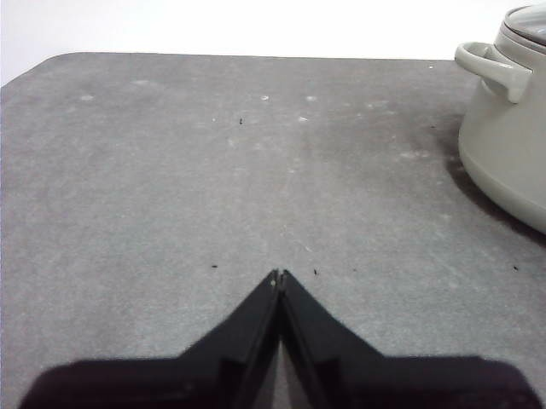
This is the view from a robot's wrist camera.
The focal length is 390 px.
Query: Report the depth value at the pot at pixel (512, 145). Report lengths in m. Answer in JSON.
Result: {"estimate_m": 0.30}
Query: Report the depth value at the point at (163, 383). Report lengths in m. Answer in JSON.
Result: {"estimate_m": 0.05}
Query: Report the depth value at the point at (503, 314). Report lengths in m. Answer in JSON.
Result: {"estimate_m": 0.25}
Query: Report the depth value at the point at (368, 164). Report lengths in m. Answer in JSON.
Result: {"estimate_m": 0.40}
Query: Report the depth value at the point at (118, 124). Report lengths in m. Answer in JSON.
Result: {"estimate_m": 0.46}
